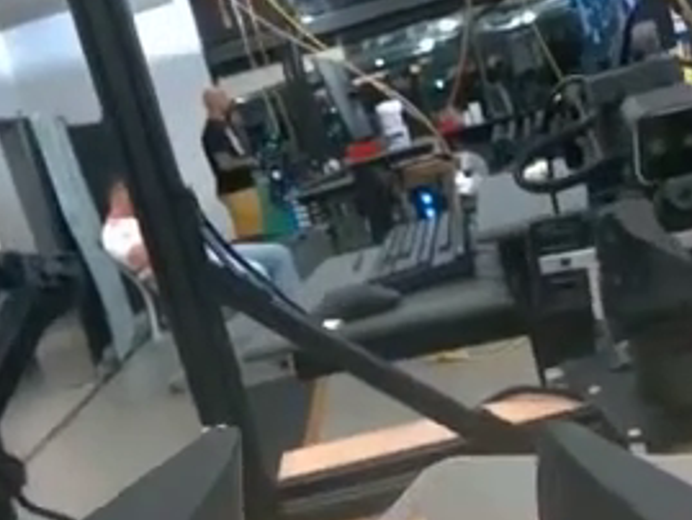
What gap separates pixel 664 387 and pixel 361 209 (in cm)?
351.2

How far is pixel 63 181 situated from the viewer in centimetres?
504.8

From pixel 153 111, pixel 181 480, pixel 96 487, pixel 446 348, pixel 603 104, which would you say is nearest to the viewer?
pixel 181 480

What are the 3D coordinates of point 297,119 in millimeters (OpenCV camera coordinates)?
(-278, -773, 4701)

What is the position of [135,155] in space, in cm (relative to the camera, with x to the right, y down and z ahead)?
(-15.8, -7.7, 62.2)

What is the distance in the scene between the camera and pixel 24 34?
207.26 inches

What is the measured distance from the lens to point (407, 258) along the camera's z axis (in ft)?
4.029

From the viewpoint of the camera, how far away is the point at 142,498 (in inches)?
3.06

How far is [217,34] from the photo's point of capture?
5.045 m

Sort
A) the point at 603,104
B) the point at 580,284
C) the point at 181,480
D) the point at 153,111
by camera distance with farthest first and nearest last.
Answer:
the point at 153,111
the point at 603,104
the point at 580,284
the point at 181,480

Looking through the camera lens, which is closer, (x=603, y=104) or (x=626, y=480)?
(x=626, y=480)

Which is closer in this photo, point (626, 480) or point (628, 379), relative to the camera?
point (626, 480)

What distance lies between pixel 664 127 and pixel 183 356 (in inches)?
14.97

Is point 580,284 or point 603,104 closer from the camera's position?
point 580,284

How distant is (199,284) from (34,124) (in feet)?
15.847

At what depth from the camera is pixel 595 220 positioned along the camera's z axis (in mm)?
495

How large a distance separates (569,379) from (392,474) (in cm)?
21.3

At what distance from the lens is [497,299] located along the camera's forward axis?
40.24 inches

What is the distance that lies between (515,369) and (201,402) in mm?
501

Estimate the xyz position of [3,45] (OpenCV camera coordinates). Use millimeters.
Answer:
(-2150, -1342, 5229)

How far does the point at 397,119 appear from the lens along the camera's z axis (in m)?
4.276

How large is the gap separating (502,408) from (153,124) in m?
0.443

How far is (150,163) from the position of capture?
0.625 metres
